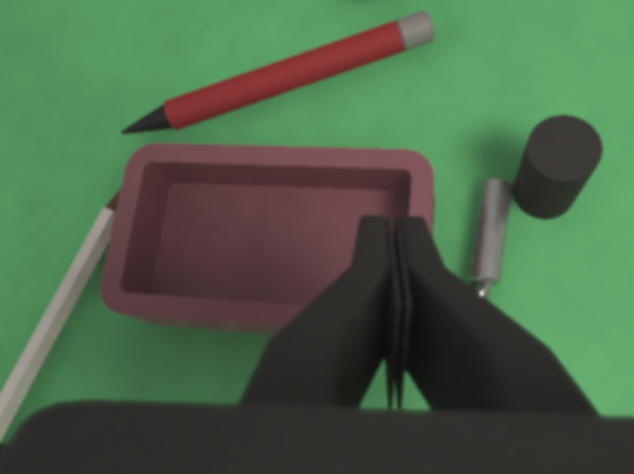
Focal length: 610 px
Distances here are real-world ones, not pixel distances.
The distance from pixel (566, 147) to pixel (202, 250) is 13.8 centimeters.
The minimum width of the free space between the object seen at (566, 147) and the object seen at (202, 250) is 3.0 centimeters.
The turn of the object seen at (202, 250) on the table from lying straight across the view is 6°.
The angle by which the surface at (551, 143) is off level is 0°.
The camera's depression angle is 71°.
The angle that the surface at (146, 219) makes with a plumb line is 0°.
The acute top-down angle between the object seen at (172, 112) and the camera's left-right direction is 16°.
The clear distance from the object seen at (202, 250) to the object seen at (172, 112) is 1.8 centimeters.
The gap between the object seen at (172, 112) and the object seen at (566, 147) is 6.5 centimeters.
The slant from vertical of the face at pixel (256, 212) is 90°.
